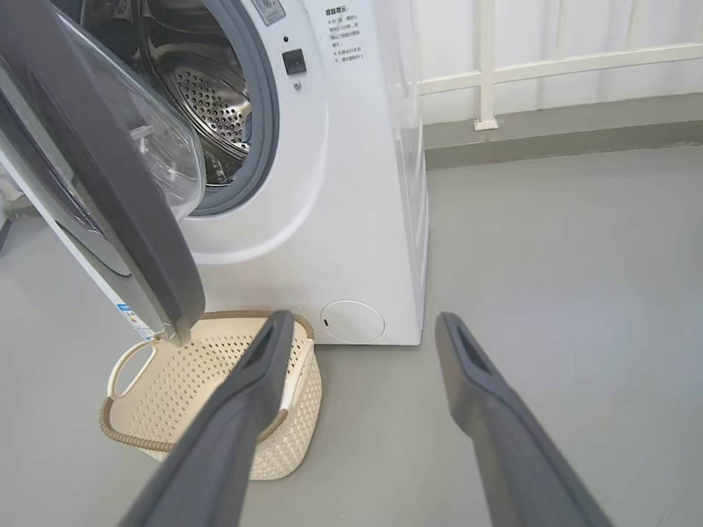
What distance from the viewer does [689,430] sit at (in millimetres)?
422

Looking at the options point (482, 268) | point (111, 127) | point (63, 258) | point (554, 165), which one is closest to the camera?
point (111, 127)

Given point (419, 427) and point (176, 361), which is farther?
point (176, 361)

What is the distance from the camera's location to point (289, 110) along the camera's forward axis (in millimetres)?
405

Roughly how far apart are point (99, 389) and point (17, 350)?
0.367 metres

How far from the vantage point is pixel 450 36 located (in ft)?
3.234

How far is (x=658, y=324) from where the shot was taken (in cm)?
55.1

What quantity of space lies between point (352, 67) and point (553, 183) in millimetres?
833

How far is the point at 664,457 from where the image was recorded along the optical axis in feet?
1.331

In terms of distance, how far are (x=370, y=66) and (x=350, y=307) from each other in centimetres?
33.7

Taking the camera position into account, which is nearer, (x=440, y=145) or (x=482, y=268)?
(x=482, y=268)

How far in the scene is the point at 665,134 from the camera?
3.241 feet

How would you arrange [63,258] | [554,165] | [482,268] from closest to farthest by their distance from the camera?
1. [482,268]
2. [554,165]
3. [63,258]

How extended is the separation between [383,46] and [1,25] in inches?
11.21

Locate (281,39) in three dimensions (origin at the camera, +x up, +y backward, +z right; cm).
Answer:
(22.7, -35.9, -7.1)

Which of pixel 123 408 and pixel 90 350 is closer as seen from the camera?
pixel 123 408

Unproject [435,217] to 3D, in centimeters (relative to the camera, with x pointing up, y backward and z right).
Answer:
(12.0, -94.3, 22.0)

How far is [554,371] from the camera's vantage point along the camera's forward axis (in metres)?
0.526

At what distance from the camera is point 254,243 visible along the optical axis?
53.4 cm

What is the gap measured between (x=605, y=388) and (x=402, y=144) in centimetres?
43.2

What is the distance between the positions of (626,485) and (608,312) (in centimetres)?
28.5

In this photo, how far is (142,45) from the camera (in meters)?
0.649

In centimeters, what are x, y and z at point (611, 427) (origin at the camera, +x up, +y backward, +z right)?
(-20.8, -44.7, 33.1)
